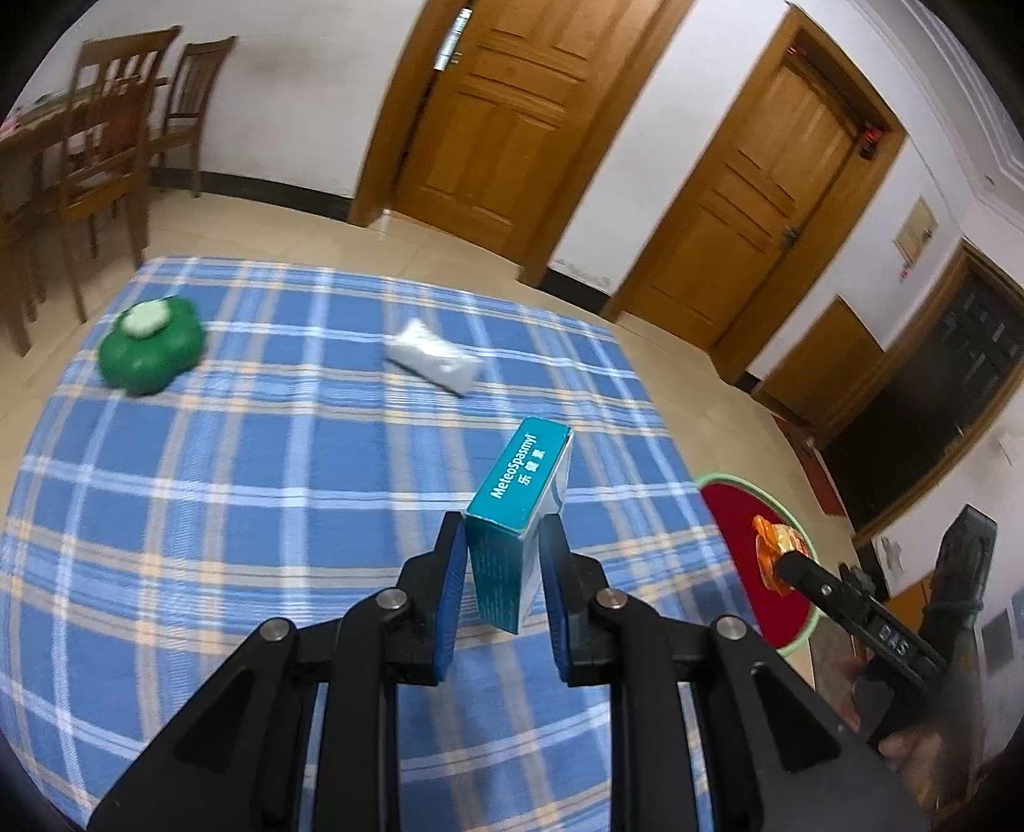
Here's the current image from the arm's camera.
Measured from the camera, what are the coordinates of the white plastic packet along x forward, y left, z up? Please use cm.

(28.9, 4.8, 4.5)

